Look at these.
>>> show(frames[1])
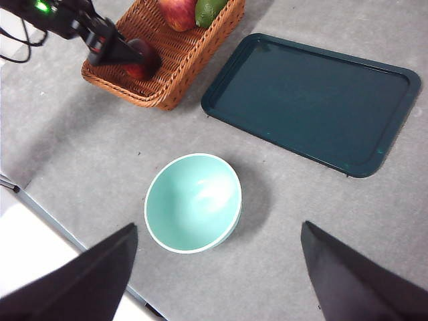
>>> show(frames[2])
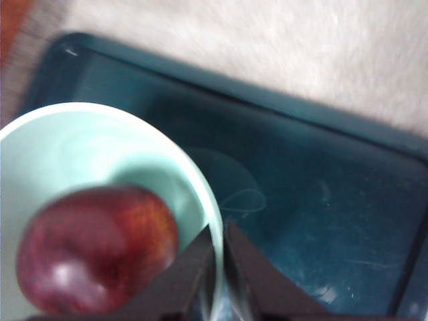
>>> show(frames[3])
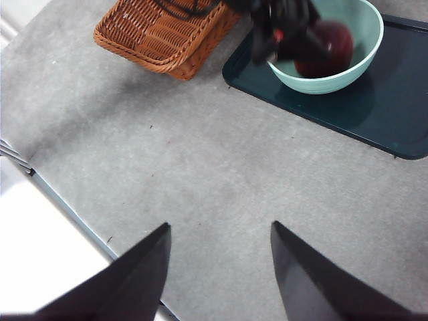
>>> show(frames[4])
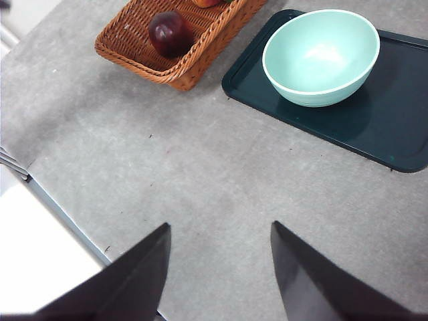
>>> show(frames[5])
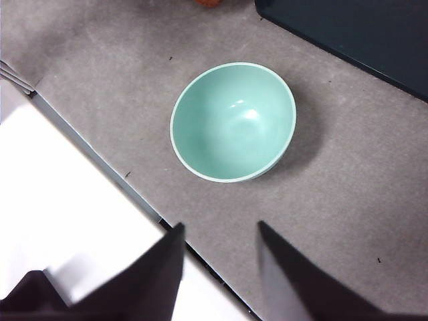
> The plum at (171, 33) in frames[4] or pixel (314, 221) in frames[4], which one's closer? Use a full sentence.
Between the plum at (171, 33) in frames[4] and pixel (314, 221) in frames[4], the nearer to the camera turns out to be pixel (314, 221) in frames[4].
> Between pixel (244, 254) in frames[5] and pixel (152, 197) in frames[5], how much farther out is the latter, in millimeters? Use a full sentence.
The depth of pixel (152, 197) in frames[5] exceeds that of pixel (244, 254) in frames[5] by 45 mm.
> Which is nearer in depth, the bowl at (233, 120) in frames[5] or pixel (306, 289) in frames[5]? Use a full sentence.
When the bowl at (233, 120) in frames[5] and pixel (306, 289) in frames[5] are compared by distance to the camera, the closer is pixel (306, 289) in frames[5].
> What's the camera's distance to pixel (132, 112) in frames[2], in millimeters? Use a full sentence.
The distance between the lens and pixel (132, 112) in frames[2] is 194 mm.
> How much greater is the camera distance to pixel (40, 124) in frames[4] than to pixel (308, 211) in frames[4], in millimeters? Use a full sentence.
The distance from the camera to pixel (40, 124) in frames[4] exceeds that to pixel (308, 211) in frames[4] by 204 mm.
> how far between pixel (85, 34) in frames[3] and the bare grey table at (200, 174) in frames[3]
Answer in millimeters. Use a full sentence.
A string stretched from pixel (85, 34) in frames[3] to the bare grey table at (200, 174) in frames[3] would measure 407 mm.
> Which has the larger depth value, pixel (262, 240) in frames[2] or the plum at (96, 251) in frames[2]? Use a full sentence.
Looking at pixel (262, 240) in frames[2] and the plum at (96, 251) in frames[2], the one further back is pixel (262, 240) in frames[2].
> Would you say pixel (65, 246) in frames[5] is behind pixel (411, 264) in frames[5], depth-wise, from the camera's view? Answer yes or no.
Yes.
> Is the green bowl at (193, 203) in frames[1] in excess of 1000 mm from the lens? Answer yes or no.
No.
